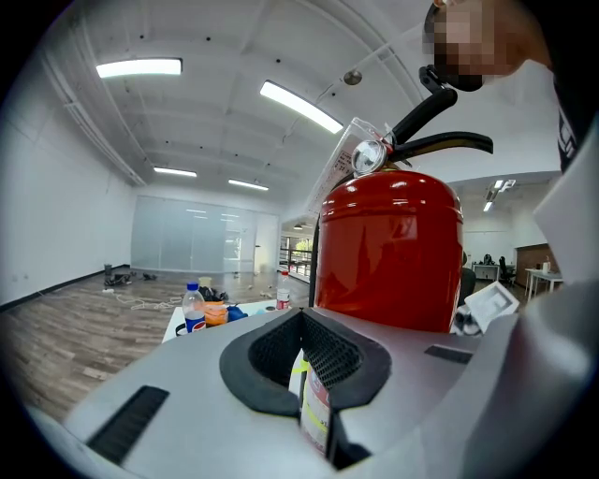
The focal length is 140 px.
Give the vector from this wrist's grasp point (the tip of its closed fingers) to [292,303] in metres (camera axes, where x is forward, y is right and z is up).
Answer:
(2.548, -0.175, -1.231)

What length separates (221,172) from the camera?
14.140ft

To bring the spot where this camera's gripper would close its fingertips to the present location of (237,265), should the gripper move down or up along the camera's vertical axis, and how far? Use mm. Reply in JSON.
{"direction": "down", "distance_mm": 856}

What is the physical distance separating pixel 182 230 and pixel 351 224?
16.952 ft

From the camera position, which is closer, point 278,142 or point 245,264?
point 278,142

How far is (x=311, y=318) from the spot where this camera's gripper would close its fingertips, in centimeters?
2.0

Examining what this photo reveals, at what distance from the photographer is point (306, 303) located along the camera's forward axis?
2668 millimetres

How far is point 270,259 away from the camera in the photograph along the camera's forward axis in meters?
5.35

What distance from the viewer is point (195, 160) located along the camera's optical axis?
3.49m

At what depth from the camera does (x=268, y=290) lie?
3.30 metres

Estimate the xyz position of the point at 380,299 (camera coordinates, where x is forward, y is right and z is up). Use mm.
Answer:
(70, 45, -34)

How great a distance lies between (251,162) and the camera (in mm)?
3946

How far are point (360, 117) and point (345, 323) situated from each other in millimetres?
3410

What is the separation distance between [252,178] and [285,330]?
537.8 cm

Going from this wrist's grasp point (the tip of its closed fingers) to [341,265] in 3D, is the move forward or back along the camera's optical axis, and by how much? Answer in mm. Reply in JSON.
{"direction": "back", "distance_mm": 21}

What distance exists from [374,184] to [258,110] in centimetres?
345.0

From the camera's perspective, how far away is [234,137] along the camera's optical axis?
2.95 meters

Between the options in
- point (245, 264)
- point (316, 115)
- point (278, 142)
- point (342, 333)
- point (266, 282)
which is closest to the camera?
point (342, 333)

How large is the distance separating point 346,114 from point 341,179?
126.93 inches

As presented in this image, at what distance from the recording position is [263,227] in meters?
5.29

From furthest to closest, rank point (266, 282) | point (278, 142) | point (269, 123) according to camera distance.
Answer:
point (266, 282)
point (278, 142)
point (269, 123)

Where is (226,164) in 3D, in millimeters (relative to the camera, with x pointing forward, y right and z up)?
(3899, -2351, 2388)

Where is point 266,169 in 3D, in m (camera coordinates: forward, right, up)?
(4.308, -1.136, 2.280)

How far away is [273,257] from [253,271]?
971 millimetres

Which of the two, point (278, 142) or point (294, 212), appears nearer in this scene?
point (278, 142)

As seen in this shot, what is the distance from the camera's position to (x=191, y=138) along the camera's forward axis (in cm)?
267.8

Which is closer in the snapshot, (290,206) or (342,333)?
(342,333)
